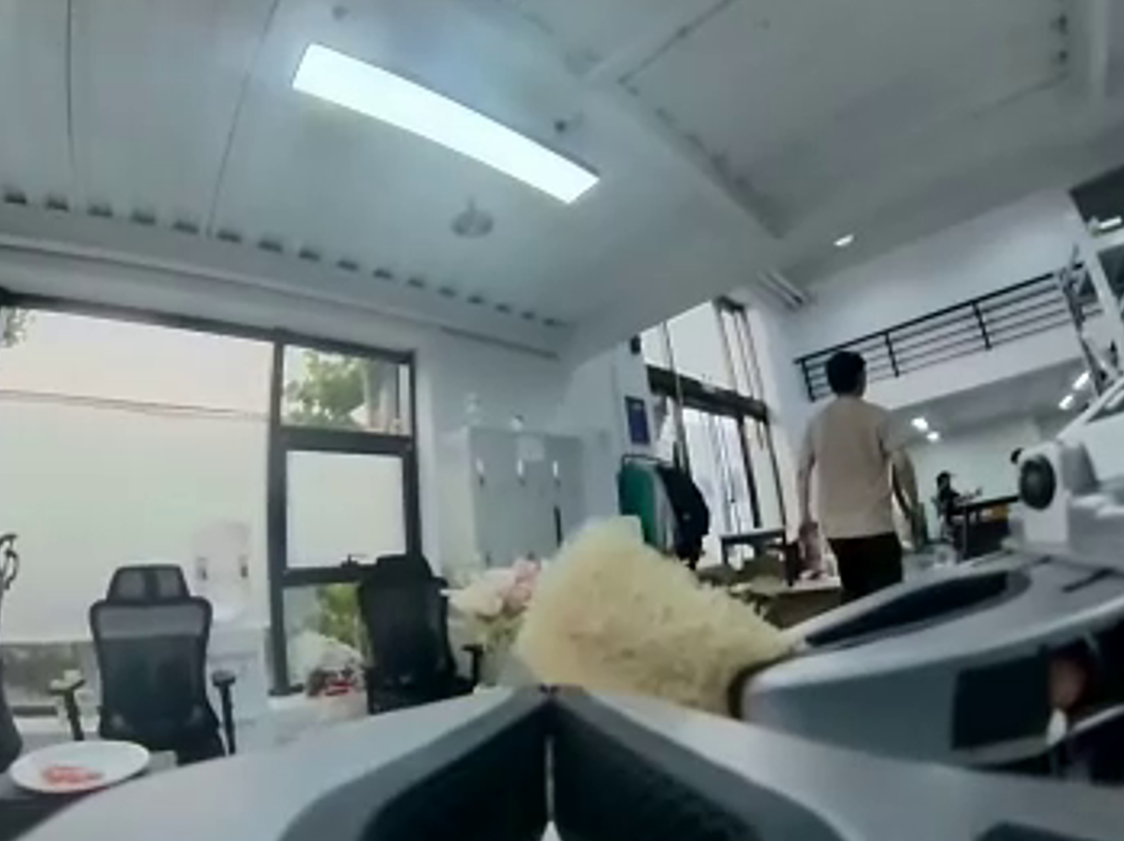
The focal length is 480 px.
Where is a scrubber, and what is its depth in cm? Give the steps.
Position in the image: (636, 620)
Edges: (538, 570), (729, 703)
Size in the image = √((729 - 538)² + (703 - 570)²) = 233 px
Physical size ≈ 6.9 cm
Depth = focal length · physical size / size in the image = 480 · 6.9 / 233 = 14.2 cm
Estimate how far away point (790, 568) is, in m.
3.58
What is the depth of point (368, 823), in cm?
5.0
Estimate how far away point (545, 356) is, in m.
3.83
